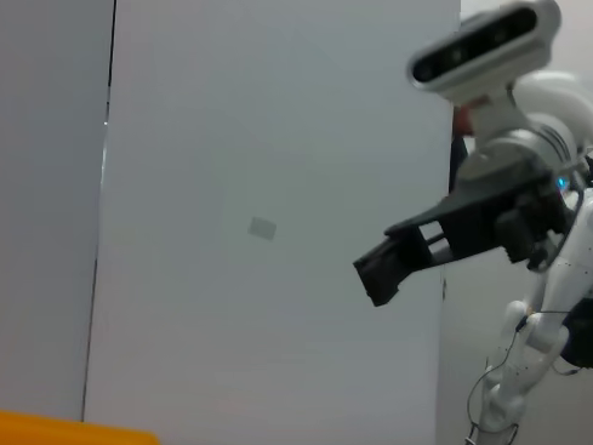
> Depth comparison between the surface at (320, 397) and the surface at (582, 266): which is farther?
surface at (582, 266)
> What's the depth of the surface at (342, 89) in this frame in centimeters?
82.9
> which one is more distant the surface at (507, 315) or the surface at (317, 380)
surface at (507, 315)
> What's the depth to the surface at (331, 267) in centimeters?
82.3
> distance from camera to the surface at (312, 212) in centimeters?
82.9
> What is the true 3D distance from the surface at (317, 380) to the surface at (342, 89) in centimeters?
32.4
